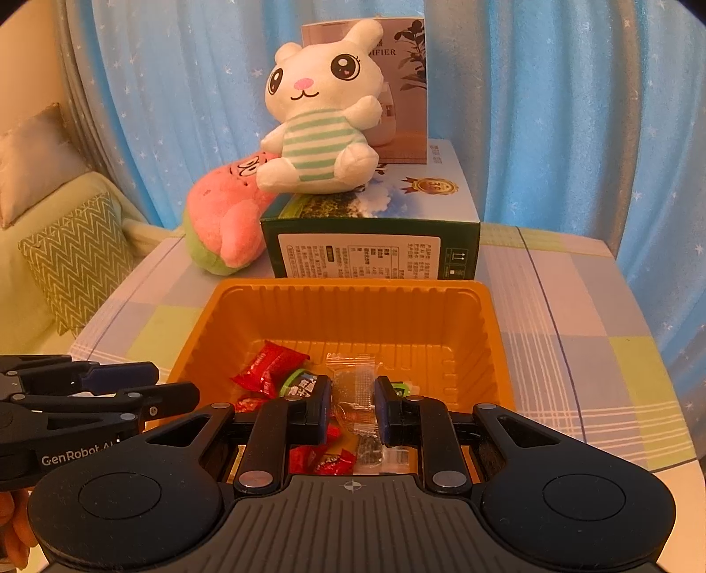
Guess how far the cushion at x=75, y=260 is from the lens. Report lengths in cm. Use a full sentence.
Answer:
The camera is separated from the cushion at x=75, y=260 by 79.1 cm.
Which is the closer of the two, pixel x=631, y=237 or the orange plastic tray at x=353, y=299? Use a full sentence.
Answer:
Of pixel x=631, y=237 and the orange plastic tray at x=353, y=299, the shallower in depth is the orange plastic tray at x=353, y=299.
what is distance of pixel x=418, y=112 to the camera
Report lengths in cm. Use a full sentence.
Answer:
The depth of pixel x=418, y=112 is 32.1 cm.
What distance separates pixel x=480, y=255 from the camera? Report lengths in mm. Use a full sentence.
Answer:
From the lens, pixel x=480, y=255 is about 433 mm away.
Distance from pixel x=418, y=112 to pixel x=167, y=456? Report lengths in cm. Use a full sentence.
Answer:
The straight-line distance between pixel x=167, y=456 and pixel x=418, y=112 is 37.9 cm.
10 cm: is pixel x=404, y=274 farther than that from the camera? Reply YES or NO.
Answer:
YES
